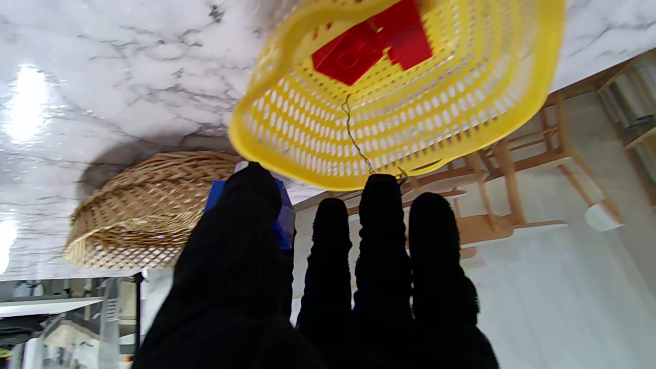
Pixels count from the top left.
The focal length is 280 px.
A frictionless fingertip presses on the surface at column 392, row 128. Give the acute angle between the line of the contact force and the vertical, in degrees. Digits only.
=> 70
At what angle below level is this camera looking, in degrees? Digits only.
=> 22
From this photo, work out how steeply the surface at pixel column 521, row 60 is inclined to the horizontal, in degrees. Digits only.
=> 83
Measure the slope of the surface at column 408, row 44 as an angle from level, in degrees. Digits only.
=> 7
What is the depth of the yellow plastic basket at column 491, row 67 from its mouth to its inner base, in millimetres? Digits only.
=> 66
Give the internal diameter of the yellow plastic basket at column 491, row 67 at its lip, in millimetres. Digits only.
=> 165
